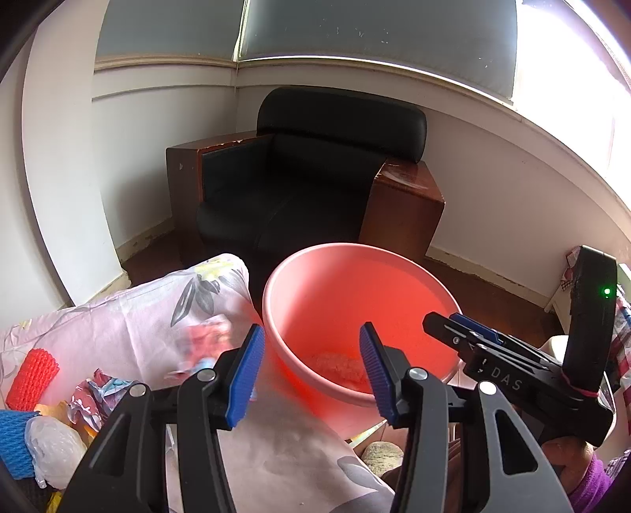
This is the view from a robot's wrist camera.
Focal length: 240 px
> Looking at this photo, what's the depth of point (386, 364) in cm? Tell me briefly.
Close to 8.5 centimeters.
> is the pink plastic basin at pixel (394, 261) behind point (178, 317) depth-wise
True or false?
true
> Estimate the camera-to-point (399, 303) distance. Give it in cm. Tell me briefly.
It's roughly 32.6 centimeters from the lens.
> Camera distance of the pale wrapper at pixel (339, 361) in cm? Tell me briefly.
The camera is 38.6 centimeters from the pale wrapper at pixel (339, 361).
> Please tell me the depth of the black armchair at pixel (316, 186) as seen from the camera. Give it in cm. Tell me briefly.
Its depth is about 100.3 centimeters.
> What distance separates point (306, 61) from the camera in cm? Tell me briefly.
Estimated at 92.7 centimeters.
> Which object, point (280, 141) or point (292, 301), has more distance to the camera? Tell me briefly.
My answer is point (280, 141).
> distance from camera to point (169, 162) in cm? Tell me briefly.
I'd estimate 70.3 centimeters.
